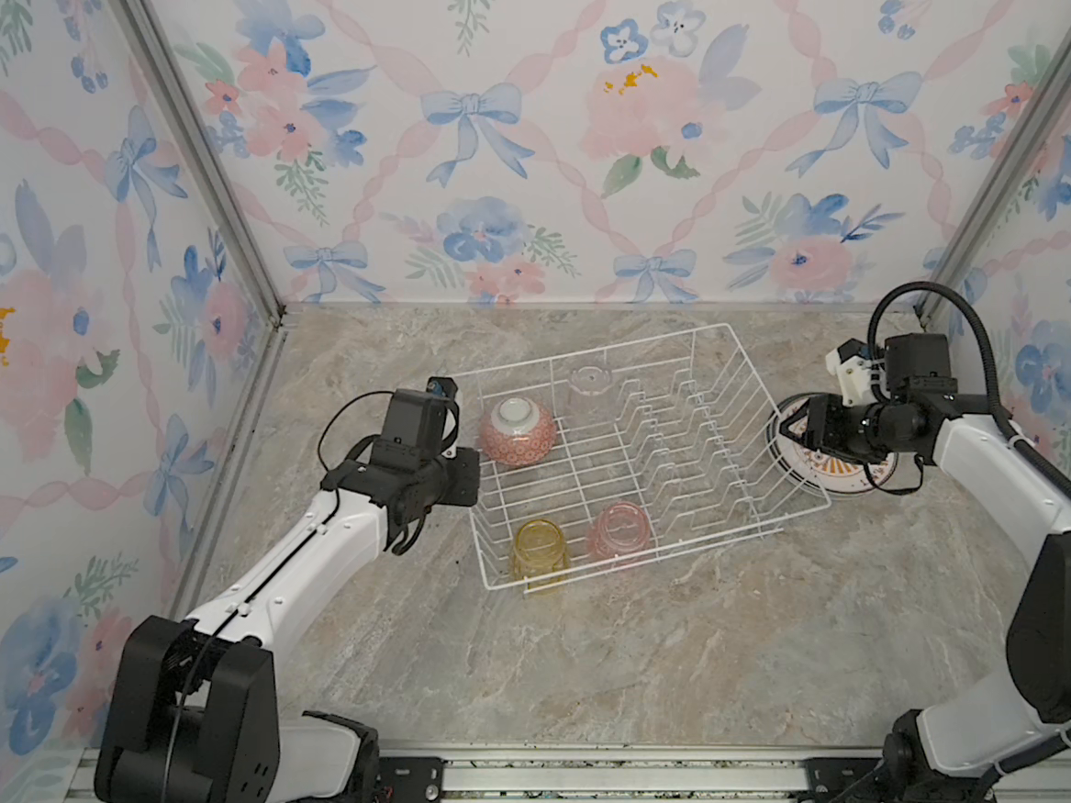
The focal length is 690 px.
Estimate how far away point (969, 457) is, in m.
0.604
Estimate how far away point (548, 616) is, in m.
0.886
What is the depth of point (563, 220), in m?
1.133
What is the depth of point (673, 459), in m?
1.033
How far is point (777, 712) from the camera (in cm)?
81.4
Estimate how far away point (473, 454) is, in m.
0.792
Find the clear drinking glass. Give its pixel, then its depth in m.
(598, 392), 0.974 m
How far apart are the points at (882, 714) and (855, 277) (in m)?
0.725
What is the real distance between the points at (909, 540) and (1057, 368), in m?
0.316
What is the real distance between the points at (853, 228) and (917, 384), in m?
0.511
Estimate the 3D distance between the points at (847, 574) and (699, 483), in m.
0.228
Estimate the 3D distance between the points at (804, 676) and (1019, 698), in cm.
37.2
